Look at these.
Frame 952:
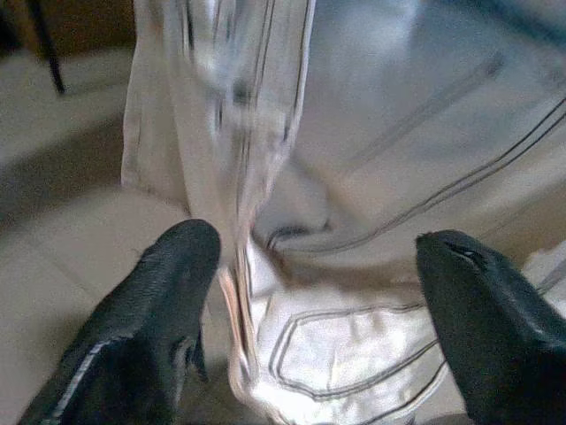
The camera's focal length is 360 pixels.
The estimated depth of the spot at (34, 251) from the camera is 842 mm.
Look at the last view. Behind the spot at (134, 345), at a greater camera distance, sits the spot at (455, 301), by 22 mm.
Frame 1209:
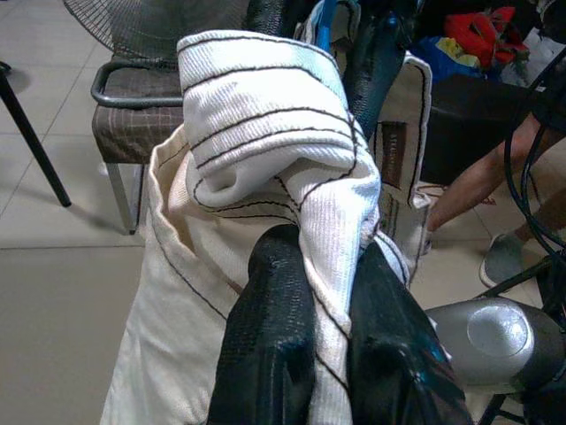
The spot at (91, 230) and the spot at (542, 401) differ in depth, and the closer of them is the spot at (542, 401).
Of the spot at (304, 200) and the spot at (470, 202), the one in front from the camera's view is the spot at (304, 200).
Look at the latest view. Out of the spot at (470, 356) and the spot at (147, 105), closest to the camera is the spot at (470, 356).
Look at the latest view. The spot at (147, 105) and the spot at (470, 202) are 905 mm apart.
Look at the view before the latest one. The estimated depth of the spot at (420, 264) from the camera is 100 mm.
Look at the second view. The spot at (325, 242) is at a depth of 68 mm.
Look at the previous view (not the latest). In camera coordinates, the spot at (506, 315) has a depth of 65 mm.
